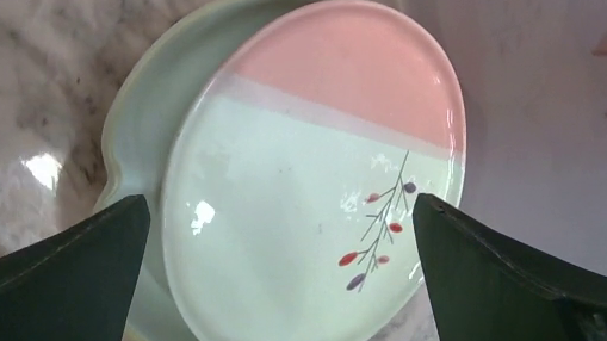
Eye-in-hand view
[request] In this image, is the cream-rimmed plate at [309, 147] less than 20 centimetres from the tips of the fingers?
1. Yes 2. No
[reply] 1. Yes
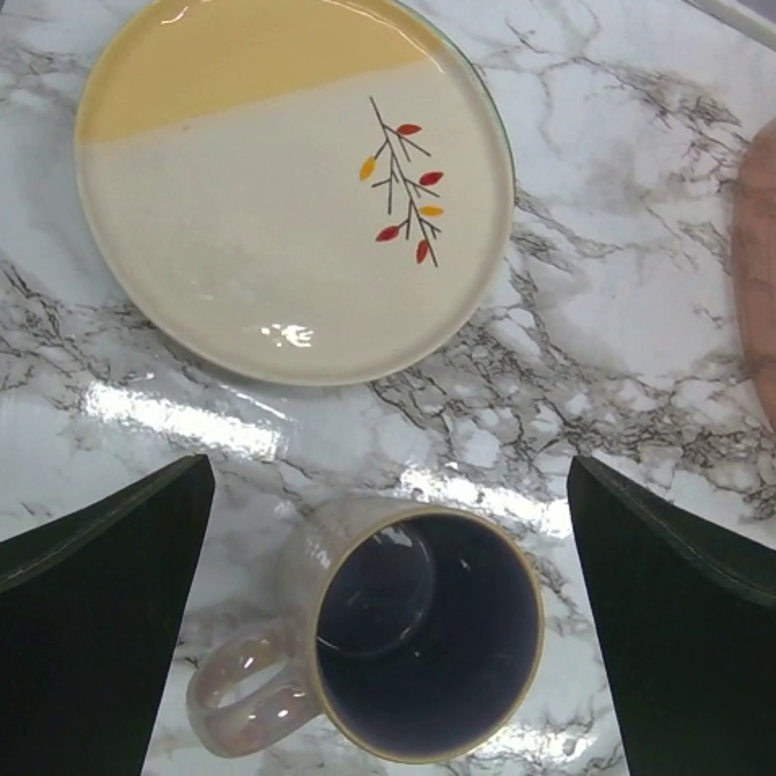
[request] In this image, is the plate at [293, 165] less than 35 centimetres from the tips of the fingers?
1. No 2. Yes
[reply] 2. Yes
